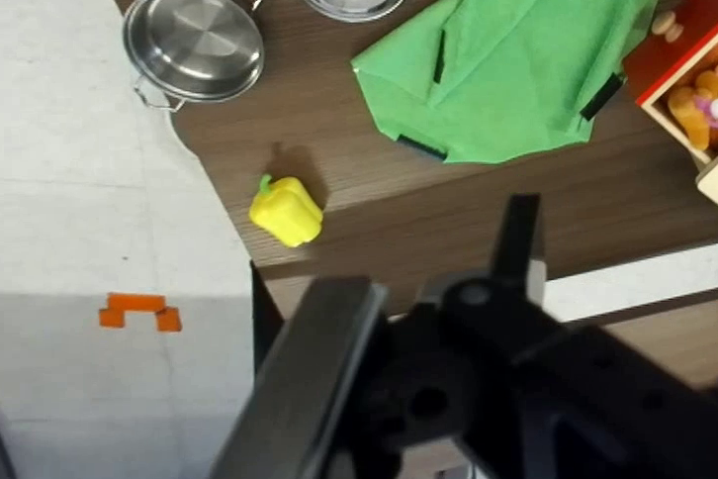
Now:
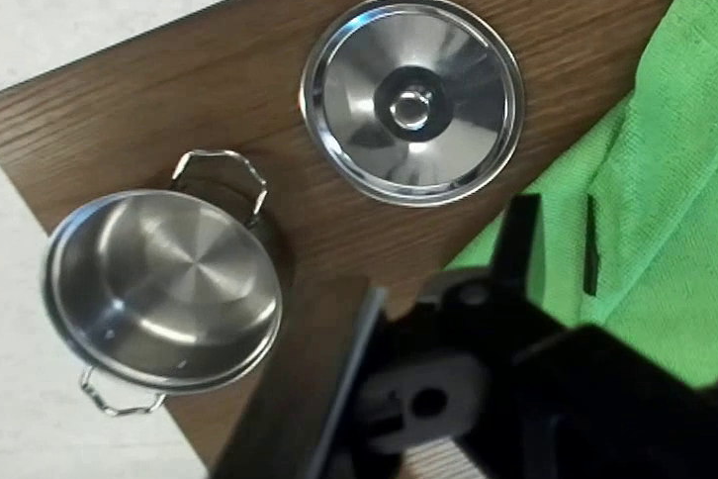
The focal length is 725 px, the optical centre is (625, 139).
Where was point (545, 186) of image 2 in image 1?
[418, 21]
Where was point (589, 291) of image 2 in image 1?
[436, 81]
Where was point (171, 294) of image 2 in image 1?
[189, 47]
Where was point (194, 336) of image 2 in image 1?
[204, 74]
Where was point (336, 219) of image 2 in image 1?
[295, 20]
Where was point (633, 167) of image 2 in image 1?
[469, 19]
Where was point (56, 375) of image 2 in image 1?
out of view
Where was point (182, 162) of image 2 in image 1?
out of view
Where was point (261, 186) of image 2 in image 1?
out of view
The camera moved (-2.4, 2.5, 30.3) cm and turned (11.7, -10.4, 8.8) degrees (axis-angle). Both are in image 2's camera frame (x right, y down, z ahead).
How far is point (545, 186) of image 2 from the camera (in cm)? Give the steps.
In image 1: (418, 21)
Lens distortion: small
With the camera's turn undone = (418, 21) rotated by (-11.7, 10.4, -8.8) degrees = (552, 193)
Disparity in x = 552 − 545 = 7 px, too small to triangulate
Depth by eye ≈ 33.5 cm
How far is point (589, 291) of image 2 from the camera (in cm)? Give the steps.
In image 1: (436, 81)
Lens distortion: small
With the camera's turn undone = (436, 81) rotated by (-11.7, 10.4, -8.8) degrees = (575, 248)
Disparity in y = 248 − 291 = -43 px
Pixels from centre = 248 − 139 = 109 px
Depth = (focal length × move down − pixels from centre × move ahead) / disparity = (725 × 2.5 − 109 × 30.3) / (-43) = (1812.5 − 3302.7) / (-43) = -1490.2 / (-43) = 34.7 cm
